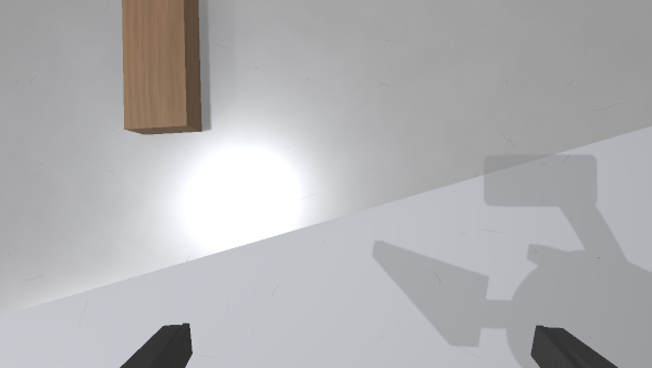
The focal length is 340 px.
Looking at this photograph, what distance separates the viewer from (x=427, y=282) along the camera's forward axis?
22.1 centimetres

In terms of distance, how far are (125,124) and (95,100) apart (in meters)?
0.049

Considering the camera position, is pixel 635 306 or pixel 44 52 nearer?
pixel 635 306

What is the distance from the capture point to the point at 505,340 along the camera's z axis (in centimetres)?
21.6

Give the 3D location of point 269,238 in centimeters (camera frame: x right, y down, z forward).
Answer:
(-3.8, 3.7, 23.2)

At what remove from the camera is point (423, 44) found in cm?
22.4

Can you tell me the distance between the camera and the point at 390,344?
0.223m

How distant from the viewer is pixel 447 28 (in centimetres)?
22.3

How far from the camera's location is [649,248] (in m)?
0.209

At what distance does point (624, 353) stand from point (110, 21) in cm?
40.5

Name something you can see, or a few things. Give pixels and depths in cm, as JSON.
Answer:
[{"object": "block", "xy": [161, 57], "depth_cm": 21.8}]

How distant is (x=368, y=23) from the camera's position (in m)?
0.228

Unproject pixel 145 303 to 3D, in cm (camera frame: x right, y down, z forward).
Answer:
(-12.4, 8.2, 23.9)

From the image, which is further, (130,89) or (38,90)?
(38,90)

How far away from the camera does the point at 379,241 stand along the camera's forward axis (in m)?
0.225

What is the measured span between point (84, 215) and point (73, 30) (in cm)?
13.4

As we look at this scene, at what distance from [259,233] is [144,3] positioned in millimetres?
166
